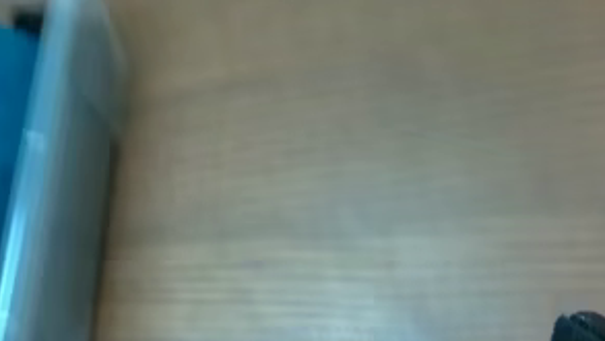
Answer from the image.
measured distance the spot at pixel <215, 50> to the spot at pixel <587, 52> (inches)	9.6
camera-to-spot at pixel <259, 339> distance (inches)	15.3
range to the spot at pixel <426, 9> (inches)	18.2
